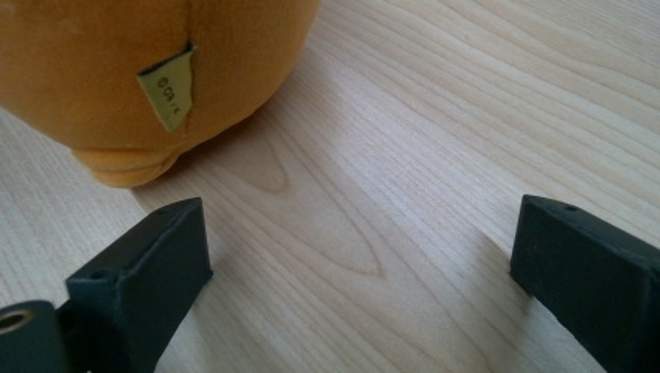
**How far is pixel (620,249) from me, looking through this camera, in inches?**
Approximately 2 in.

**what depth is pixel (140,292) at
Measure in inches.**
Estimated at 2 in.

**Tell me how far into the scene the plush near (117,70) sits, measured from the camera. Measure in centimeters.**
About 6 cm from the camera.

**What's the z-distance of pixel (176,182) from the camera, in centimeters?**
11 cm.

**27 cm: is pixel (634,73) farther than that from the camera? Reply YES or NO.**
NO

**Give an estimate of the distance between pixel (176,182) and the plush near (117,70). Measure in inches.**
About 2 in.

